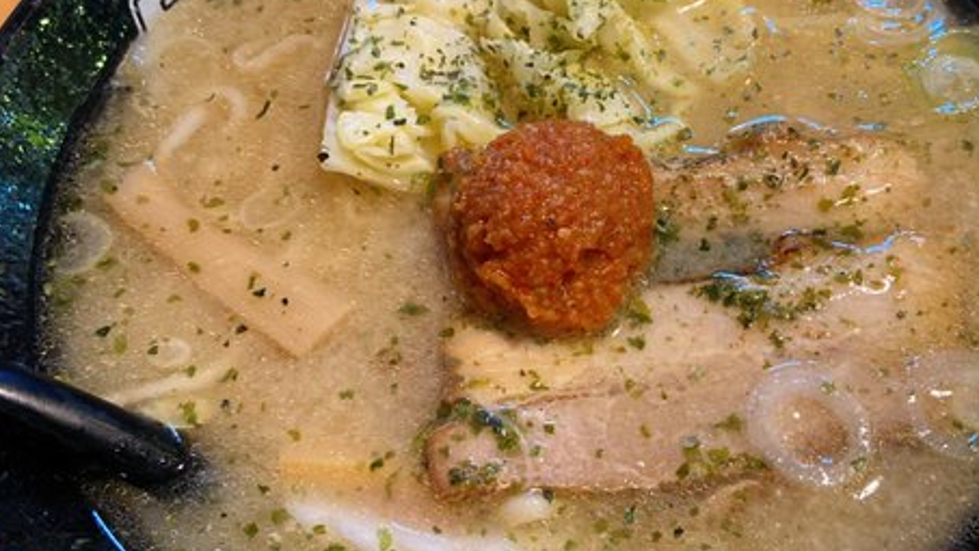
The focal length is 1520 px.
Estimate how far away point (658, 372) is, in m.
0.25
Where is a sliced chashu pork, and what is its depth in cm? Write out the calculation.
Position in the image: (673, 372)
Edges: (426, 459), (949, 273)
Size in pixels = sqrt((949 - 426)^2 + (459 - 273)^2) = 555 px
True size ≈ 9.2 cm
Depth = focal length * true size / size in pixels = 1520 * 9.2 / 555 = 25.2 cm
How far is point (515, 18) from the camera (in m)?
0.29
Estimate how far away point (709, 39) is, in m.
0.29
